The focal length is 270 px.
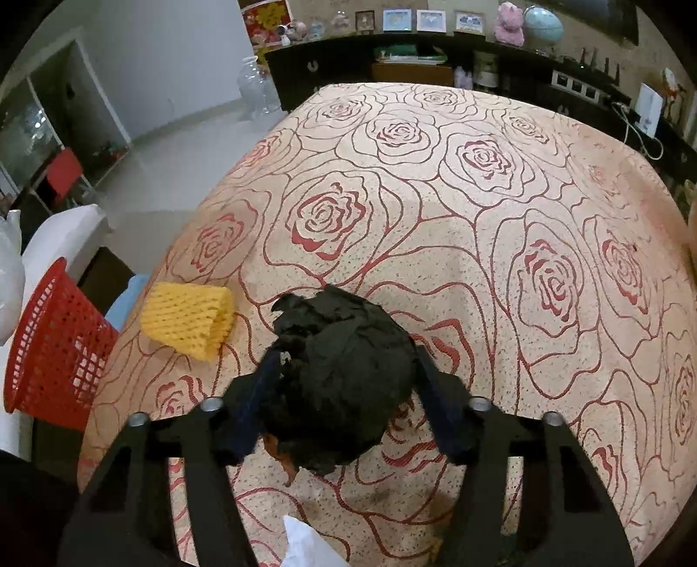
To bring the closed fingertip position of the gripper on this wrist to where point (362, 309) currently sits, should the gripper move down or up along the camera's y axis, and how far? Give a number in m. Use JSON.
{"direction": "up", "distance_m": 0.027}

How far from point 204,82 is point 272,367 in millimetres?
2506

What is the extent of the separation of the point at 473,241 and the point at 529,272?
0.045 meters

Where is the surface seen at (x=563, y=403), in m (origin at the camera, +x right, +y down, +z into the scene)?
(0.120, 0.064, 0.101)

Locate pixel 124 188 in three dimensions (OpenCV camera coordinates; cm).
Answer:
(-176.7, -79.1, 149.0)

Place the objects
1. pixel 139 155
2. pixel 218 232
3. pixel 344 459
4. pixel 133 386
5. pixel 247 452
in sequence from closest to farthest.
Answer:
pixel 247 452, pixel 344 459, pixel 133 386, pixel 218 232, pixel 139 155

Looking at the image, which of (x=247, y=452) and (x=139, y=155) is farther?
(x=139, y=155)

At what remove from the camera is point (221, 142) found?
1333 millimetres

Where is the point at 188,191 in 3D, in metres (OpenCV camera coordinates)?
(-0.767, -0.466, 1.091)

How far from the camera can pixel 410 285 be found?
0.158m

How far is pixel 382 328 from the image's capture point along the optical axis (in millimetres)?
110

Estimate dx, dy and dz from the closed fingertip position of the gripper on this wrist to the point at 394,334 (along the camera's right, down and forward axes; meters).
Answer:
(0.019, -0.017, -0.020)

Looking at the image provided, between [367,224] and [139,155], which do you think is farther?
[139,155]

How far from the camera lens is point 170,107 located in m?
1.760

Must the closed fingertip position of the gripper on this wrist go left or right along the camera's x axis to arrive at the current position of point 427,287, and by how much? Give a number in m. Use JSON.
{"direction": "right", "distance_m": 0.047}

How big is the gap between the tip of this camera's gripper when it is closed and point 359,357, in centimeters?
3.2

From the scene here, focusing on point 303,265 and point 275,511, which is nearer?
point 275,511

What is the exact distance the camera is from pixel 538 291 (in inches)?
5.47

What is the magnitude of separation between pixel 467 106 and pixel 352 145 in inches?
7.90

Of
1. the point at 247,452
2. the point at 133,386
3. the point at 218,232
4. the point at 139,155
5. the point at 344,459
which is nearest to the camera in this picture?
the point at 247,452

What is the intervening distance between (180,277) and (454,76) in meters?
1.385

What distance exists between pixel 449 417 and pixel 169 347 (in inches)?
7.17

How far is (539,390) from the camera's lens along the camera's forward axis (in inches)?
4.31

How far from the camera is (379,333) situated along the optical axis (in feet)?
0.352

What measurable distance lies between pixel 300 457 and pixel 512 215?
0.209 m

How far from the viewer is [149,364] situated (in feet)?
0.507

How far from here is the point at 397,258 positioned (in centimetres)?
16.9
